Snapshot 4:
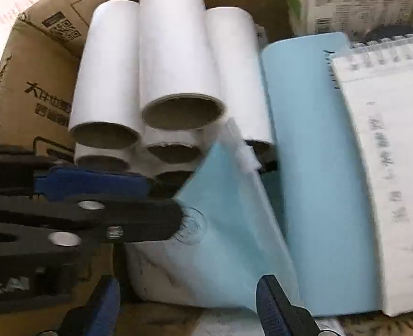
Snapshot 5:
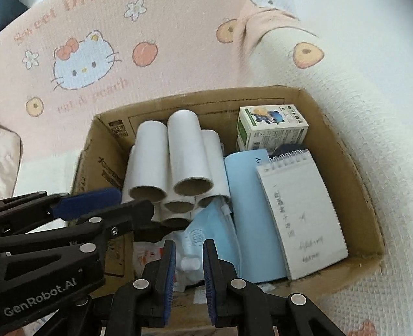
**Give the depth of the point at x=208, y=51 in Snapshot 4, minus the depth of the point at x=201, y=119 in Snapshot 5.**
-10.7cm

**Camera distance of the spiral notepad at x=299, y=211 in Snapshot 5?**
18.0cm

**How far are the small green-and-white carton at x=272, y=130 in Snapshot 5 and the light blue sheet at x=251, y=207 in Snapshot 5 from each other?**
9.0cm

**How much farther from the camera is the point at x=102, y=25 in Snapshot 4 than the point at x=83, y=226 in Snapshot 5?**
8.1cm

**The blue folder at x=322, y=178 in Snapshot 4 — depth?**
13.1cm

